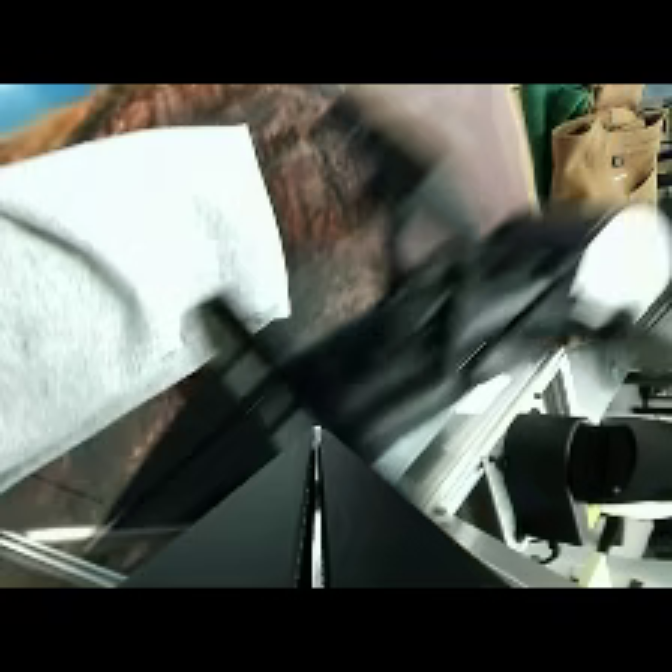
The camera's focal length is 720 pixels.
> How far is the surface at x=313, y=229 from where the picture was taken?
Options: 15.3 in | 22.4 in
22.4 in
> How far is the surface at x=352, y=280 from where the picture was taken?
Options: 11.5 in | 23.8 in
23.8 in
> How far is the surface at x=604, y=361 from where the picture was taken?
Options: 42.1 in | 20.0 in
42.1 in
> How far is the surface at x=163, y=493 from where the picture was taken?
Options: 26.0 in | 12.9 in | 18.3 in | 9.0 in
18.3 in
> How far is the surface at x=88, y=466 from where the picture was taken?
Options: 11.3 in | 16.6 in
16.6 in
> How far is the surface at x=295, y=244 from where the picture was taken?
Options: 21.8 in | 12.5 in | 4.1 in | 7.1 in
21.8 in
